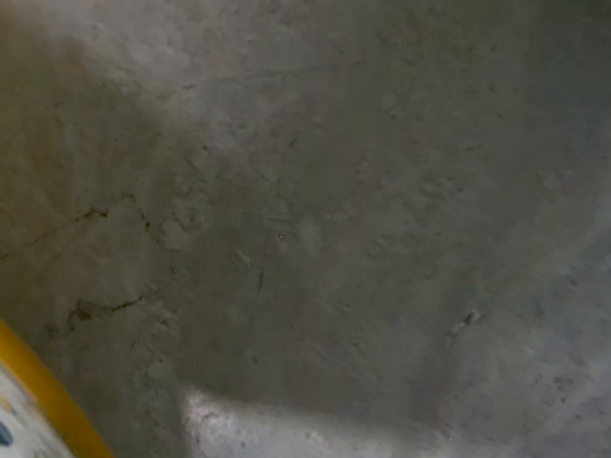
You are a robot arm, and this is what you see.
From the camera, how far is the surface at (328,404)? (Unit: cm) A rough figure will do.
The distance between the lens and the surface at (328,404) is 12 cm.
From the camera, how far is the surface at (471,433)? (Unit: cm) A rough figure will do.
The distance between the lens and the surface at (471,433) is 13 cm.
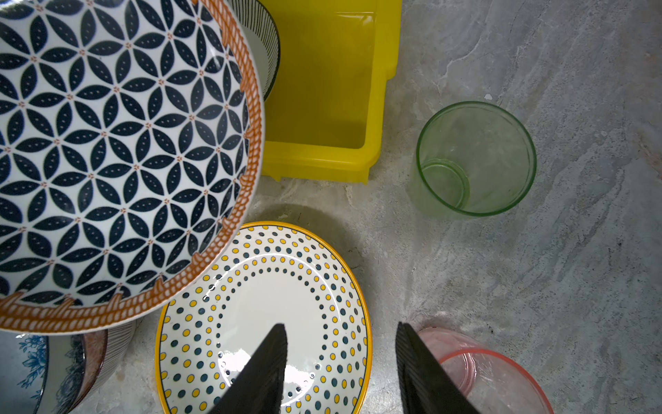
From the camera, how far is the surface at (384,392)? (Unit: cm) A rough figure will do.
The distance between the lens and the surface at (384,392) is 23 cm.
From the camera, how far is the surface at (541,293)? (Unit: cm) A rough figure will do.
The distance between the lens and the surface at (541,293) is 23 cm.
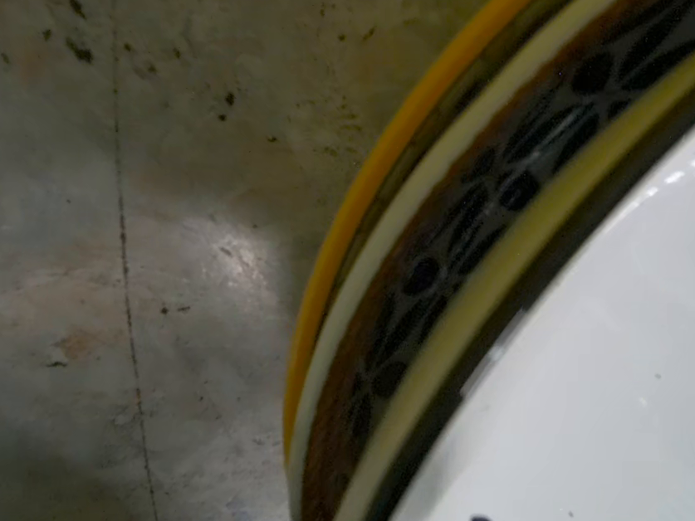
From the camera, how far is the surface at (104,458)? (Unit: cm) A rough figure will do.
The distance between the lens and the surface at (104,458) is 15 cm.
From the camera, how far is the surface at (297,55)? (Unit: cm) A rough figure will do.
The distance between the lens and the surface at (297,55) is 11 cm.
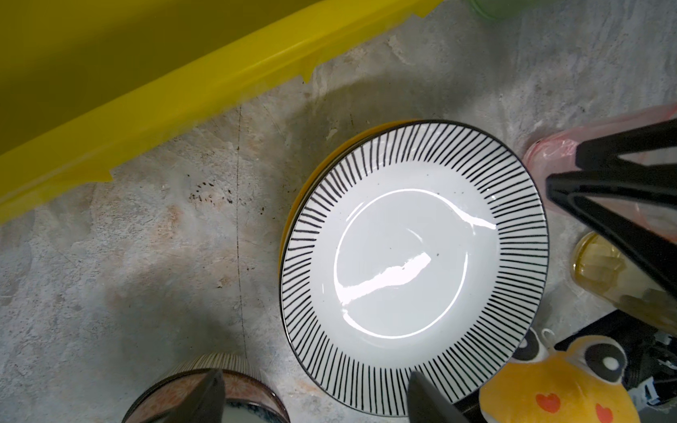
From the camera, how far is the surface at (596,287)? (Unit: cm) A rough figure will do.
The distance between the lens and the surface at (596,287) is 28 cm.
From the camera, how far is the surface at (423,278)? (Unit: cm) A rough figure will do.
The distance between the lens and the surface at (423,278) is 23 cm.
